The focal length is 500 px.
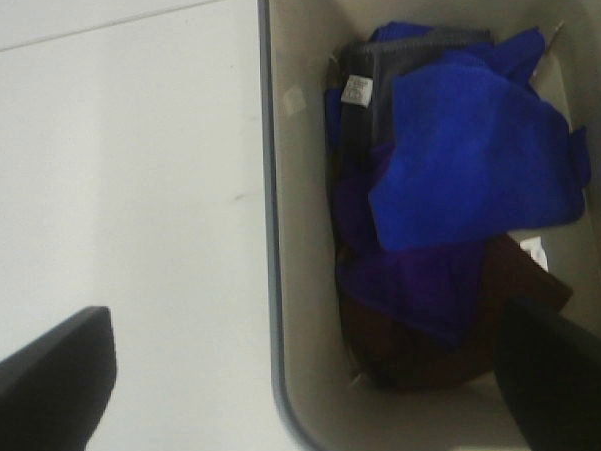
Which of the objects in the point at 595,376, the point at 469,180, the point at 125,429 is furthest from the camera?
the point at 125,429

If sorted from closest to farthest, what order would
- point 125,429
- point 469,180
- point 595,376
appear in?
point 595,376 < point 469,180 < point 125,429

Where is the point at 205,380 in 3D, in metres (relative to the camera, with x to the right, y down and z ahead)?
(-0.073, 0.119, 0.392)

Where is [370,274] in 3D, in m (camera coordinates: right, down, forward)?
(0.043, 0.030, 0.310)

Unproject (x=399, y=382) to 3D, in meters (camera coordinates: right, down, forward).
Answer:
(0.061, 0.096, 0.311)

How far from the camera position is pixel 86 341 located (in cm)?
10.6

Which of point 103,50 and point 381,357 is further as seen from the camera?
point 103,50

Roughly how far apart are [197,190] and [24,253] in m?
0.162

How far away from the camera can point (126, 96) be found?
1.472 ft

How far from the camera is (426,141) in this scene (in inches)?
10.82

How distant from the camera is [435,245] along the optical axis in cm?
29.6

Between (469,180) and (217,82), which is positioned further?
(217,82)

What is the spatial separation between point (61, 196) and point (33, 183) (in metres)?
0.032

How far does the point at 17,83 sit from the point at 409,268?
1.329ft

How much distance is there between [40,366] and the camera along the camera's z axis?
9.0 cm

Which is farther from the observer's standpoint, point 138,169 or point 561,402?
point 138,169

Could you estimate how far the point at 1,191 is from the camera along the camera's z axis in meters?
0.453

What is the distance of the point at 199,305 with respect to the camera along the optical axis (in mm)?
403

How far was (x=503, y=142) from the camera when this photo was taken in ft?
0.903

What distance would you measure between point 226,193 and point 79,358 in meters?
0.317

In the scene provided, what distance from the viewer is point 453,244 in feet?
0.981

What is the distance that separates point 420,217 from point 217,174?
0.196m

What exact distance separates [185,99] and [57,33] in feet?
0.488
